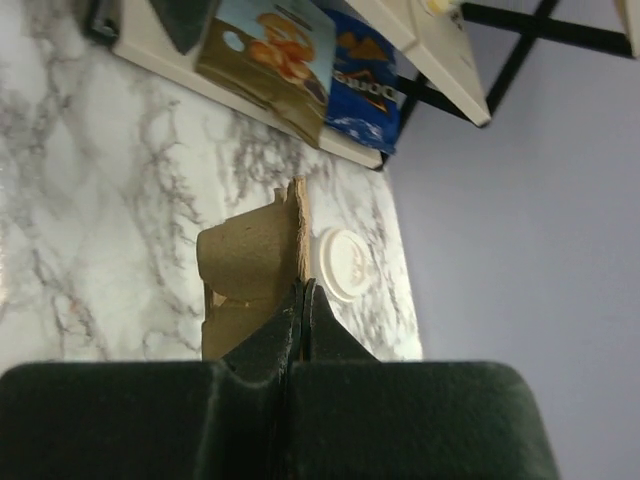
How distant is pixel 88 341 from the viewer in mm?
334

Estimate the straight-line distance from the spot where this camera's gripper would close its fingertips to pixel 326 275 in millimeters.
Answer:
276

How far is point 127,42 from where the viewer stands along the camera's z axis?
38.8 cm

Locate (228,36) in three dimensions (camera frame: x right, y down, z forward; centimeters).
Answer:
(-11.8, -25.8, 48.8)

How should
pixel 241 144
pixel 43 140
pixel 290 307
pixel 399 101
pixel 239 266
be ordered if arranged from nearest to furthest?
pixel 290 307
pixel 239 266
pixel 43 140
pixel 241 144
pixel 399 101

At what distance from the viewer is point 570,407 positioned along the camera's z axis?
2.097ft

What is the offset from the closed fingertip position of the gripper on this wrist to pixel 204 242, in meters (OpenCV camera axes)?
(-0.055, -0.019, 0.052)

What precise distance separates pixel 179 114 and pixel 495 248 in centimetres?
57.0

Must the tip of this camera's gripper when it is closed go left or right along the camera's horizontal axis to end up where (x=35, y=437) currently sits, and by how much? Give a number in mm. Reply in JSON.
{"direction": "left", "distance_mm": 16}

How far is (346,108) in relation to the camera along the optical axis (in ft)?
2.024

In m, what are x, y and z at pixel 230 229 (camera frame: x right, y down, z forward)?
(-0.046, -0.006, 0.198)

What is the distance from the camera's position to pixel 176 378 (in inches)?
1.31

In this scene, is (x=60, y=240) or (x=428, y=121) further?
(x=428, y=121)

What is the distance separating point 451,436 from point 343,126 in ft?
2.035

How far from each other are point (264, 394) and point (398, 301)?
73.1 cm

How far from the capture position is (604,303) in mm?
610

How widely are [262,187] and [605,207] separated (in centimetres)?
53.1

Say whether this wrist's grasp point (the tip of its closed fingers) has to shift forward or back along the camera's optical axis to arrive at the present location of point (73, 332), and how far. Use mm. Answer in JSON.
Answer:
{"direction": "forward", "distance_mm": 178}

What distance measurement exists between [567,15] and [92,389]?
78.9 centimetres

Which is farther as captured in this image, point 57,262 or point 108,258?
point 108,258

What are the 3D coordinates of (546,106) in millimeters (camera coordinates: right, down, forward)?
(380, -230, 659)

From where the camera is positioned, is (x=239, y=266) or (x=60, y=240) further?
(x=60, y=240)

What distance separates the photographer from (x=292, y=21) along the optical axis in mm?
562

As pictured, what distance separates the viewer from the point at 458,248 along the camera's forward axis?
75.6 cm

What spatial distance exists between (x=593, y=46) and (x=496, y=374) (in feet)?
2.269

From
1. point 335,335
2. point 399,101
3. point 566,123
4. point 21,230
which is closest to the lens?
point 335,335

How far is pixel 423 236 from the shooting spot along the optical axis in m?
0.801
